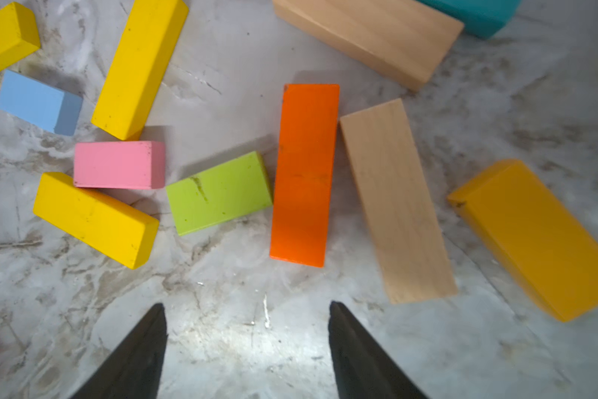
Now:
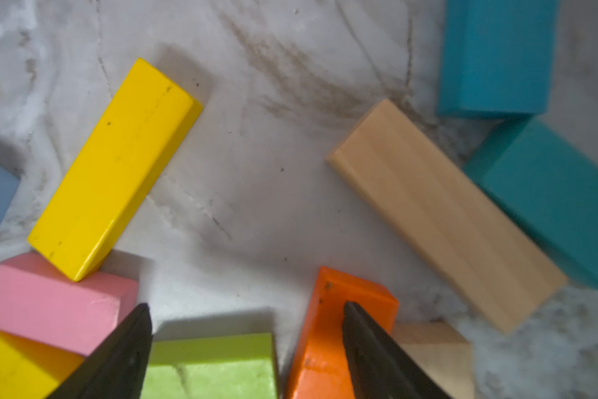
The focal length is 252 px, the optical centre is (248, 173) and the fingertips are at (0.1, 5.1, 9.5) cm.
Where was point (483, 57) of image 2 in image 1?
out of view
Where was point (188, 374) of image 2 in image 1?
[201, 180]
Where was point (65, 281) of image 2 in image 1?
[117, 141]
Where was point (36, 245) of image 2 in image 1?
[96, 123]
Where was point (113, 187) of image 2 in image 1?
[137, 69]
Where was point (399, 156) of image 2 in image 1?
out of view
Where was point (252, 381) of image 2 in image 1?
[246, 170]
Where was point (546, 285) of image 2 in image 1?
[448, 33]
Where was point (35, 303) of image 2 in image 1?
[100, 161]
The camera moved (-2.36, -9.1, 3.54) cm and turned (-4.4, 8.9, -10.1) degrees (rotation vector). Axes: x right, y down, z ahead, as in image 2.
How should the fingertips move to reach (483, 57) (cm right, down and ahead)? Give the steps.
In image 1: out of view, so can't triangulate
Depth ≈ 8.9 cm
Right of the camera ≈ 8.4 cm
Down from the camera ≈ -3.9 cm
Offset = (right, down, depth) − fingertips = (8.4, -3.9, 8.9) − (0.1, 5.1, 9.5) = (8.3, -9.0, -0.6) cm
If I closed now, would that point be between the fingertips? no
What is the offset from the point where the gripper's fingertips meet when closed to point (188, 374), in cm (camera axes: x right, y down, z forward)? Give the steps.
In image 1: (201, 180)
Lens distortion: small
With the camera's turn undone = (201, 180) rotated by (4.4, -8.9, 10.1) degrees = (160, 148)
Disparity in y = 148 − 374 = -226 px
Pixels from centre = 148 − 173 = -25 px
Depth = (focal length × move down − pixels from centre × move ahead) ÷ disparity = (252 × (-9.1) − (-25) × 3.54) ÷ (-226) = (-2293.2 − (-88.5)) ÷ (-226) = -2204.7 ÷ (-226) = 9.8 cm
Right of the camera ≈ -2.3 cm
Down from the camera ≈ 7.4 cm
Offset = (right, down, depth) − fingertips = (-2.3, 7.4, 9.8) − (0.1, 5.1, 9.5) = (-2.4, 2.3, 0.3) cm
If I closed now, would that point be between the fingertips? no
